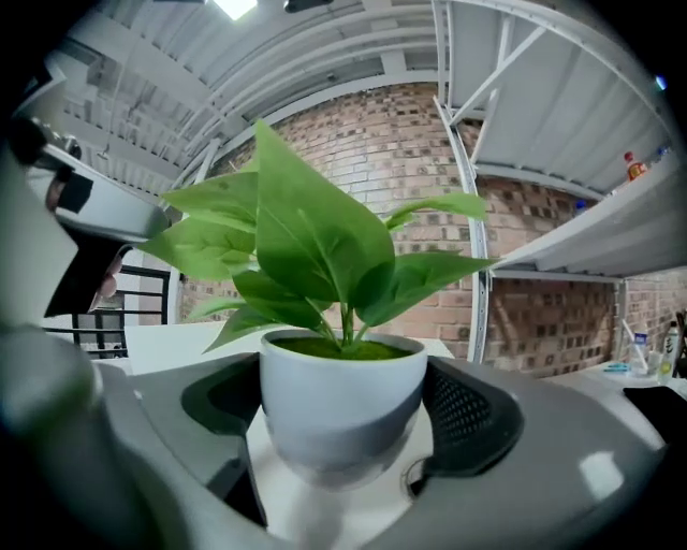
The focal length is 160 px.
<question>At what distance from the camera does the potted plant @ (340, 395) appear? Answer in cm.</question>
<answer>Maybe 5.0 cm.</answer>
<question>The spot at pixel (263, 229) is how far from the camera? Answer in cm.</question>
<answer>I'd say 6.2 cm.</answer>
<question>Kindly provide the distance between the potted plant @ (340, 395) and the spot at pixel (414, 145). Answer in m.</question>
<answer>Looks like 0.940 m.</answer>
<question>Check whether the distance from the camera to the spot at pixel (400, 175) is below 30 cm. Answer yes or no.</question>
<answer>no</answer>
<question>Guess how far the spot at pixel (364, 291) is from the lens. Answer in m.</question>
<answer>I'd say 0.079 m.</answer>
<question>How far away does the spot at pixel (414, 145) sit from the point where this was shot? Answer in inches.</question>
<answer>Approximately 24.4 in.</answer>
